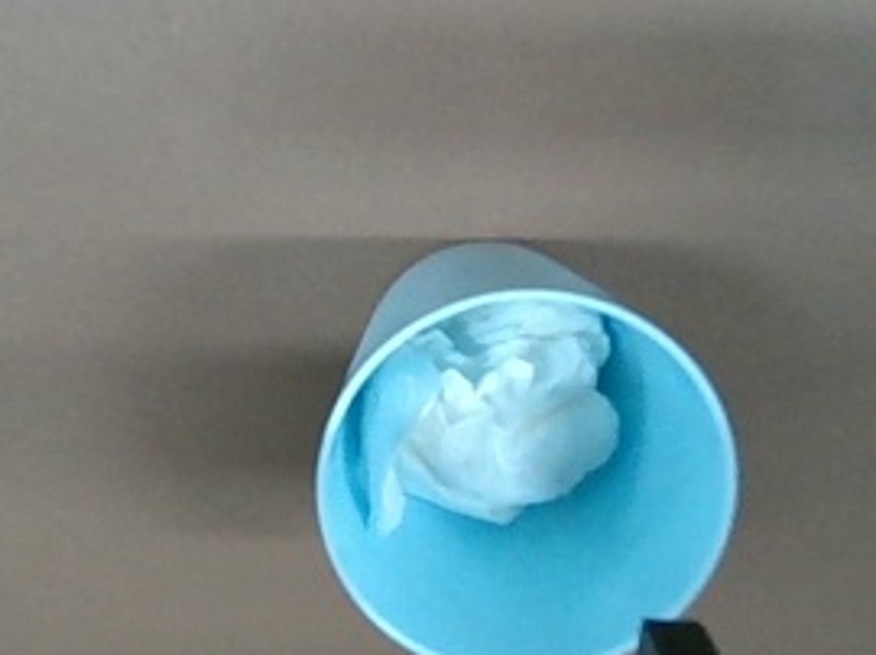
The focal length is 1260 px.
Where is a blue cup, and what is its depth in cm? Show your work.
Position in the image: (543, 595)
Endpoints: (344, 387), (713, 571)
Size in pixels = sqrt((713 - 344)**2 + (571 - 387)**2) = 412 px
Real size ~ 8.3 cm
Depth = focal length * real size / size in pixels = 1260 * 8.3 / 412 = 25.4 cm
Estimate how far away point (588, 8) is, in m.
0.290
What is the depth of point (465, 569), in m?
0.270
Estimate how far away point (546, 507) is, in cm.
28.6
